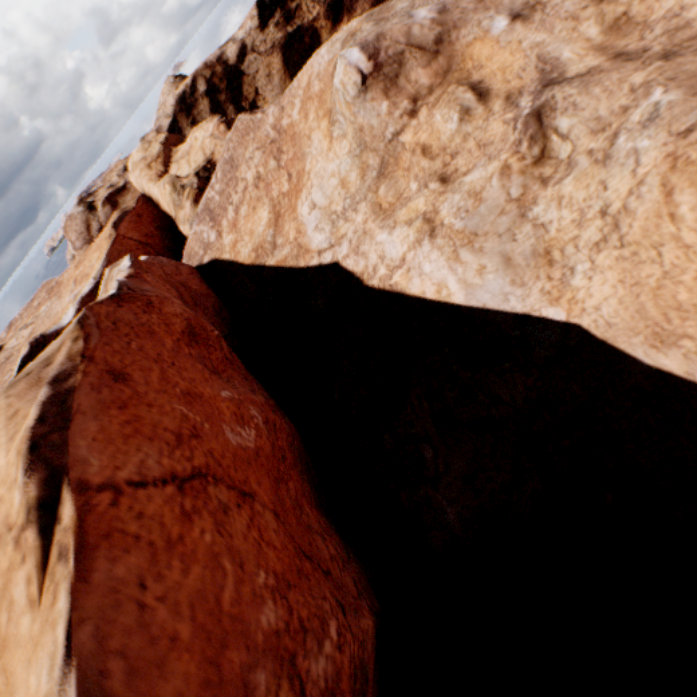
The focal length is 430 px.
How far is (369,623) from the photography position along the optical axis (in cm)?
805

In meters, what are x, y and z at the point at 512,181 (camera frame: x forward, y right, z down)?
(12.16, 4.60, -4.74)

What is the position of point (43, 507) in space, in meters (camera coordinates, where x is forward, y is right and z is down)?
(4.94, -3.58, 1.85)

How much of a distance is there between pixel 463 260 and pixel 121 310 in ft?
30.0

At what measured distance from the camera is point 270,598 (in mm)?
5905

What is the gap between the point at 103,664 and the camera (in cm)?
375

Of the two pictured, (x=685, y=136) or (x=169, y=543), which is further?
(x=685, y=136)

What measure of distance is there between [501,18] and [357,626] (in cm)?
1772

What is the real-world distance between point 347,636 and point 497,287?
8.84m

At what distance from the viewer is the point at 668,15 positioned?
35.7 ft

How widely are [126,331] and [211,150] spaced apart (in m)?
29.7

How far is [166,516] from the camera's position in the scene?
18.0 ft

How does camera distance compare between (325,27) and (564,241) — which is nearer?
(564,241)

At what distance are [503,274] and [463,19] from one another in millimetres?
9904

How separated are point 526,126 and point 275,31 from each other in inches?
1550

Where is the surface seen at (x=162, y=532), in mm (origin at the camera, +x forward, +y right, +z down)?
(5249, -2288, 2244)

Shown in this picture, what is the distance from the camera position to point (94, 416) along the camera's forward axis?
6.09 m

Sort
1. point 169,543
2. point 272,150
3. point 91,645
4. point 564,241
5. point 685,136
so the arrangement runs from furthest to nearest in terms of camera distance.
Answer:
point 272,150 > point 564,241 > point 685,136 > point 169,543 > point 91,645

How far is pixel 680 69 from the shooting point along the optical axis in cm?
968

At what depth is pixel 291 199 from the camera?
20157mm

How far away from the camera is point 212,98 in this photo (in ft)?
140

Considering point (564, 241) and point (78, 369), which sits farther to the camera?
point (564, 241)

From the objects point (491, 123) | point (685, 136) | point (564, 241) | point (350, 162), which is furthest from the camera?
point (350, 162)
